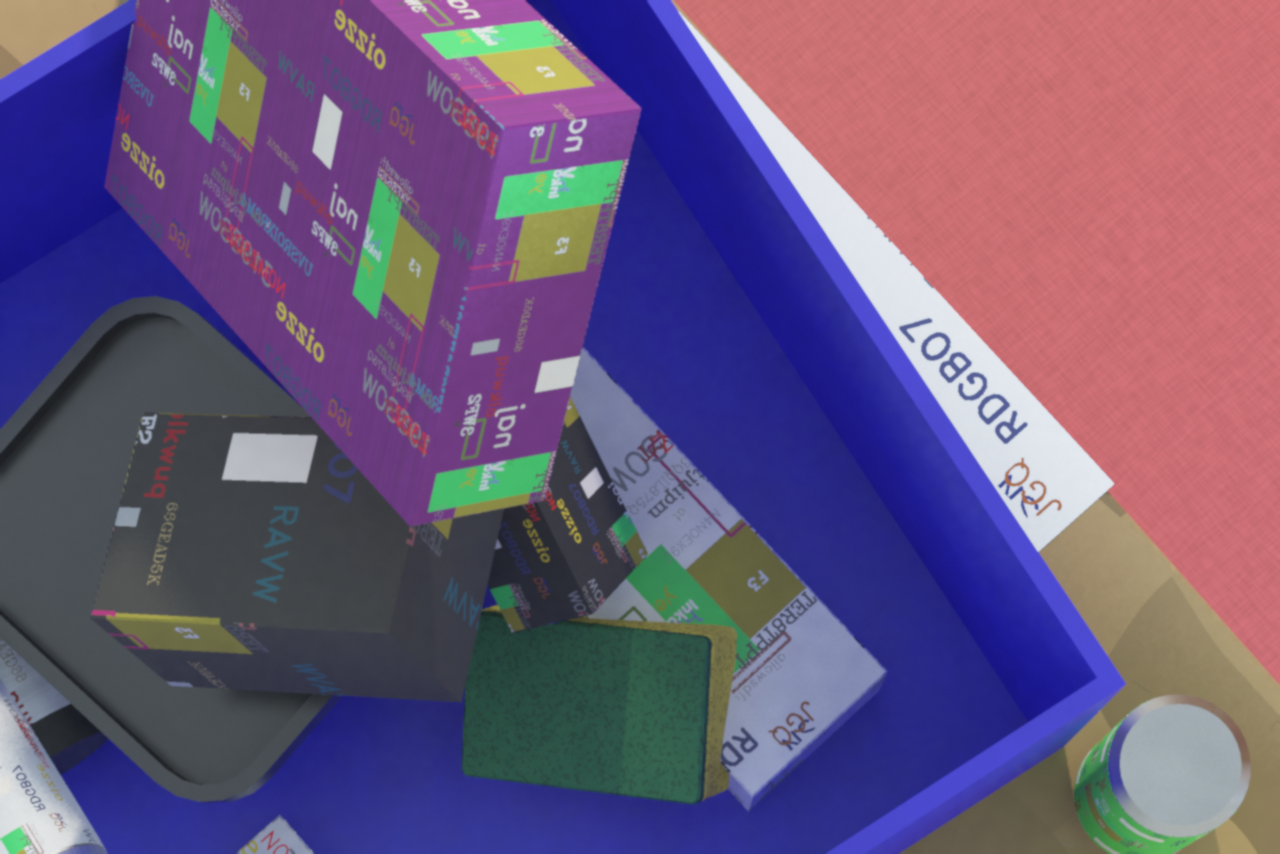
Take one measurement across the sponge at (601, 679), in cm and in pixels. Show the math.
Actual span ~ 6.7 cm
Edge pixels: (591, 791), (607, 619)
Apparent span = sqrt((607 - 591)**2 + (791 - 619)**2) = 173 px
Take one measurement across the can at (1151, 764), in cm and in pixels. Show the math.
Actual span ~ 5.1 cm
Edge pixels: (1121, 722), (1202, 835)
Apparent span = sqrt((1202 - 1121)**2 + (835 - 722)**2) = 139 px
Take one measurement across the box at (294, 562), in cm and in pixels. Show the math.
Actual span ~ 13.8 cm
Edge pixels: (115, 523), (482, 604)
Apparent span = sqrt((482 - 115)**2 + (604 - 523)**2) = 376 px
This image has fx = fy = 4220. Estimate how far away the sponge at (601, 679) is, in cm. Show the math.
Depth = focal length * actual span / apparent span = 4220 * 6.7 / 173 = 163.4 cm
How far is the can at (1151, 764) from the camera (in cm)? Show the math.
Depth = focal length * actual span / apparent span = 4220 * 5.1 / 139 = 154.8 cm
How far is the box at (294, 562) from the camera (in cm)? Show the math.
Depth = focal length * actual span / apparent span = 4220 * 13.8 / 376 = 154.9 cm
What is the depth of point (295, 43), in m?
1.433
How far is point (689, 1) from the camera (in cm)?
257.3
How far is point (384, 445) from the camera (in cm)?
142.6
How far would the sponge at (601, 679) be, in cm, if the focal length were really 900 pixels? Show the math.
Depth = focal length * actual span / apparent span = 900 * 6.7 / 173 = 34.9 cm
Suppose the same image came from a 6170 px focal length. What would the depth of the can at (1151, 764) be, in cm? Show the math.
Depth = focal length * actual span / apparent span = 6170 * 5.1 / 139 = 226.4 cm
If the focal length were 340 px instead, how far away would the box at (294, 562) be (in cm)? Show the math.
Depth = focal length * actual span / apparent span = 340 * 13.8 / 376 = 12.5 cm
